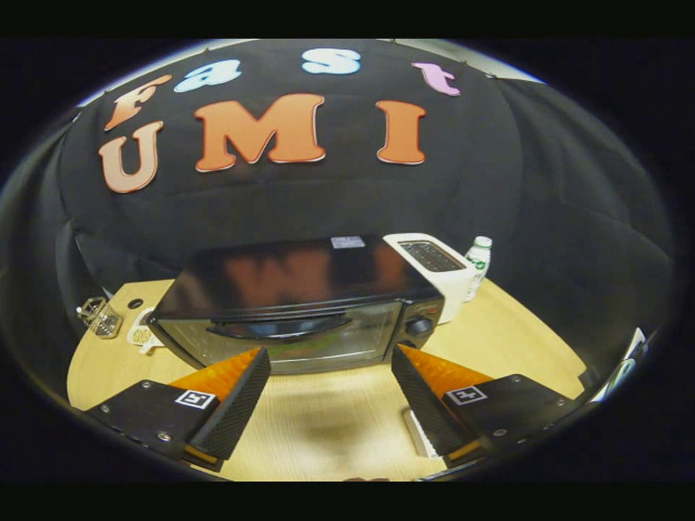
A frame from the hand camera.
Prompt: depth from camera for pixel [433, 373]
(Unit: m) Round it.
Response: ~0.10 metres

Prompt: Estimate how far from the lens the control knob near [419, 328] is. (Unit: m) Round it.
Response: ~0.27 metres

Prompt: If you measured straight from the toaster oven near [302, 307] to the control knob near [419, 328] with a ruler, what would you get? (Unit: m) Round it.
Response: ~0.14 metres

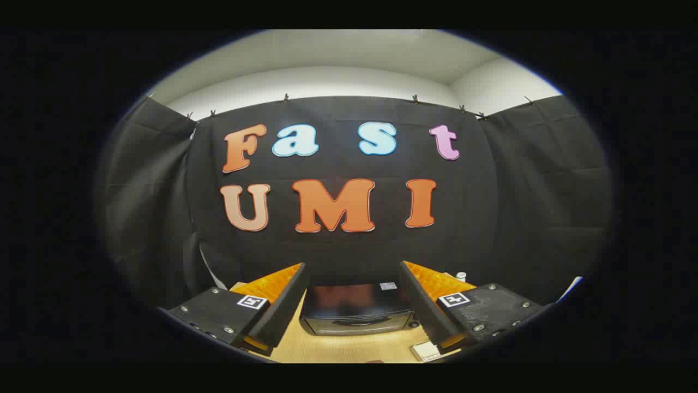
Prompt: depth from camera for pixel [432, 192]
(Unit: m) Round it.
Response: ~0.90 metres

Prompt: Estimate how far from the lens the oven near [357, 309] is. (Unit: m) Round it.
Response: ~0.48 metres

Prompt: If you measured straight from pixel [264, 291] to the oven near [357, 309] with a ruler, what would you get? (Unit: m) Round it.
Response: ~0.51 metres

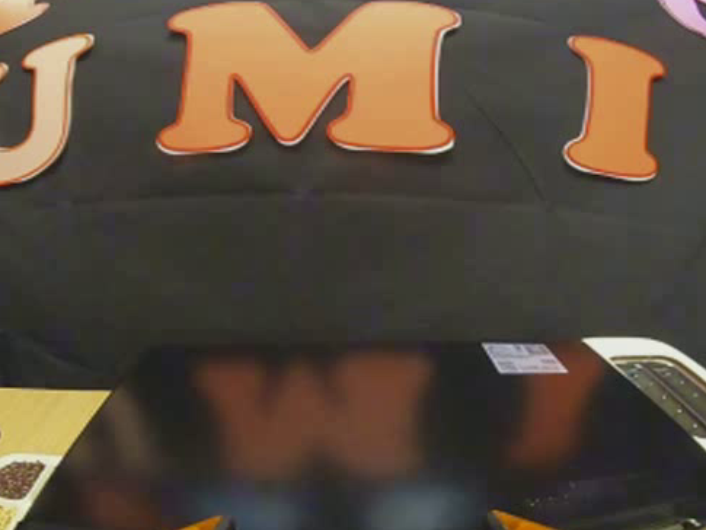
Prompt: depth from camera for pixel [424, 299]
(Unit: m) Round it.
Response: ~0.71 metres

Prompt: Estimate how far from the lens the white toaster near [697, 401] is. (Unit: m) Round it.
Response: ~0.35 metres

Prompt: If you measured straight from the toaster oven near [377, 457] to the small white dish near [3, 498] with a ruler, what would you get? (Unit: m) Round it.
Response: ~0.45 metres

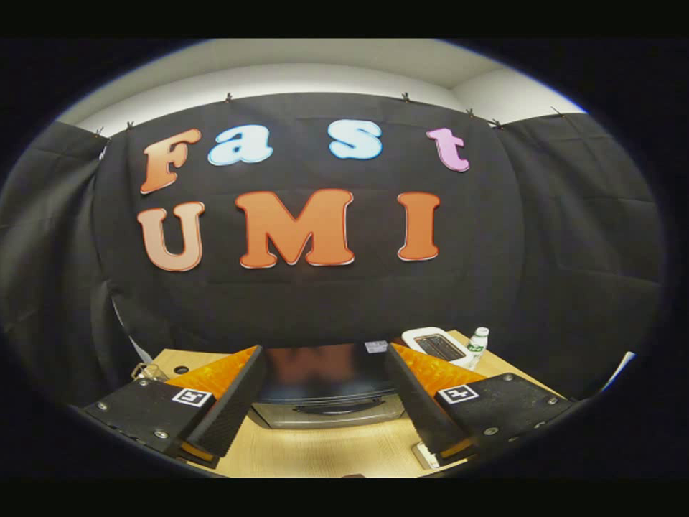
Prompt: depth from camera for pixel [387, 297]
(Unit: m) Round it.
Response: ~0.85 metres

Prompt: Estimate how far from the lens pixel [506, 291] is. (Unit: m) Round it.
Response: ~0.95 metres

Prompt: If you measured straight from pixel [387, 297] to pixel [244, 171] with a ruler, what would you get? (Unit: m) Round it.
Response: ~0.74 metres

